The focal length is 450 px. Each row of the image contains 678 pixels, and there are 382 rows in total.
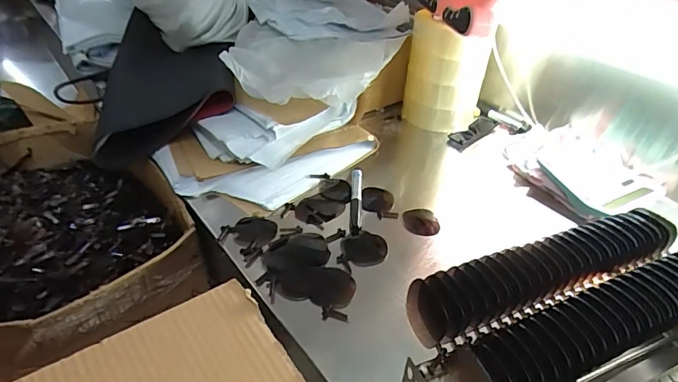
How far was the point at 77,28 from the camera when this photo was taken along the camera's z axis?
1.04 meters

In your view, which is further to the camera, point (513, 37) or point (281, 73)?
point (513, 37)

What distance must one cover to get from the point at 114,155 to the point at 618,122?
0.82 metres

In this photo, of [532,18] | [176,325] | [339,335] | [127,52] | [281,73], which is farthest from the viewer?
[127,52]

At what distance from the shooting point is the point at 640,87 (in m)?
0.74

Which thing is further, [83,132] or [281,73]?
[83,132]

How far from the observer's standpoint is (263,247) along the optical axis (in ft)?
1.81

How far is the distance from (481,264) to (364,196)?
0.30 m

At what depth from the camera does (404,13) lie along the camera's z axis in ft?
2.93

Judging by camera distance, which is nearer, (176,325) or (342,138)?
(176,325)

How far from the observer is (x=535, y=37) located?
0.84 metres

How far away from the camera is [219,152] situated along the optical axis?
663mm

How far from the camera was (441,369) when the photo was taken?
358 mm

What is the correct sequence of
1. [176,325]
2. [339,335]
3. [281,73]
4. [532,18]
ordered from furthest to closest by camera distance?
[532,18] > [281,73] > [339,335] > [176,325]

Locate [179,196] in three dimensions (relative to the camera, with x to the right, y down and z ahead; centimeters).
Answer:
(-22.0, 0.7, 62.6)

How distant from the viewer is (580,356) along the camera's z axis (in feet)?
1.10

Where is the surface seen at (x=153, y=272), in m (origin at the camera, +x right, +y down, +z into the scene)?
(-0.239, 0.105, 0.581)

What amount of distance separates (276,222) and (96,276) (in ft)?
0.75

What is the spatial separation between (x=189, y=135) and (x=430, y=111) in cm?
41.4

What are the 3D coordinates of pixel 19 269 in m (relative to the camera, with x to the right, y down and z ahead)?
(-0.393, 0.097, 0.562)

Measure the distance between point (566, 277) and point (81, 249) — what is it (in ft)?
1.90

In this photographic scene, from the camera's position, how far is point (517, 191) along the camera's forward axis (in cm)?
71.5

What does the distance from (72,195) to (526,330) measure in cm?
64.5
